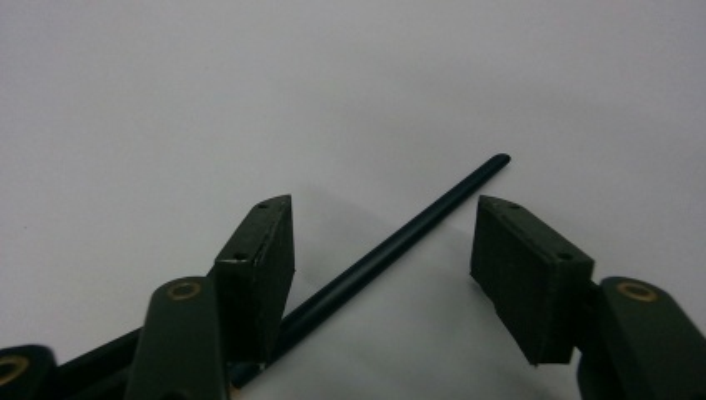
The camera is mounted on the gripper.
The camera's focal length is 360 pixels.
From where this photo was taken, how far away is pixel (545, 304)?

0.066 m

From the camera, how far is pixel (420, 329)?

0.105 m

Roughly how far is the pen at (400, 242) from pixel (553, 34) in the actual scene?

0.115 m

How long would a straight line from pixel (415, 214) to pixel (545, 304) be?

0.058 m

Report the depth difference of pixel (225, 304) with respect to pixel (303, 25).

-0.092 m

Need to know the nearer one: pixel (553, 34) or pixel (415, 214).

pixel (415, 214)

